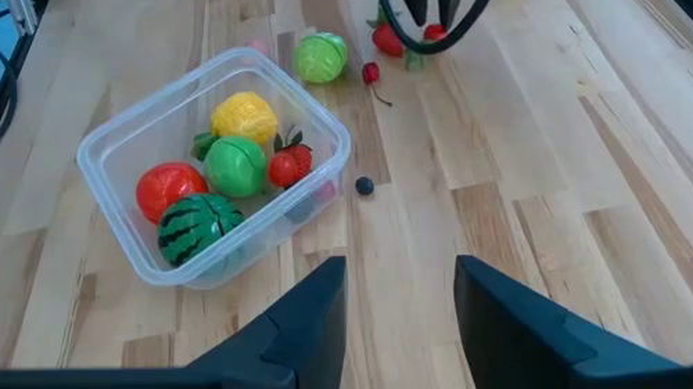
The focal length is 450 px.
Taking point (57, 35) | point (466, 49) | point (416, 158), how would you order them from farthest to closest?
point (57, 35)
point (466, 49)
point (416, 158)

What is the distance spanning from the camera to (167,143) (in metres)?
0.450

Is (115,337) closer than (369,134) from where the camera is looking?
Yes

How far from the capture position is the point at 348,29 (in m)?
0.511

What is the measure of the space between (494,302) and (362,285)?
26.4 centimetres

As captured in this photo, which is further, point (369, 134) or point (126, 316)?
point (369, 134)

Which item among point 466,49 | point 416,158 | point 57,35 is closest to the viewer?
point 416,158

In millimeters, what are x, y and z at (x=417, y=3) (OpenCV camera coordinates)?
(64, -172, 403)

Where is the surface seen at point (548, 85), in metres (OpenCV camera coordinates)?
(0.191, -0.103, 0.419)

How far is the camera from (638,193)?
0.344 meters

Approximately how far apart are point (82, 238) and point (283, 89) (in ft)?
0.728

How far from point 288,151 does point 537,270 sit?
21.2 centimetres

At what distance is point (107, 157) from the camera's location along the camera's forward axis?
378 mm

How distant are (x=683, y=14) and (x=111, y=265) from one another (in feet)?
1.960

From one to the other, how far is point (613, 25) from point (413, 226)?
311mm

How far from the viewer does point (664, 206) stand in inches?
13.16

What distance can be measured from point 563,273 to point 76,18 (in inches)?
26.43

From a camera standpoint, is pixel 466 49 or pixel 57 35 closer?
pixel 466 49

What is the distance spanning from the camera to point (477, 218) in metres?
0.354

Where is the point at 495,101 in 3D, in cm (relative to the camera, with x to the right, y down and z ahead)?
(14.0, -8.7, 41.8)

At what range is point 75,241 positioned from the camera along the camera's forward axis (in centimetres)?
40.3

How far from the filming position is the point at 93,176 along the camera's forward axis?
35.0cm

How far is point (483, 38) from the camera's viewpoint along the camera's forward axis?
46.9cm
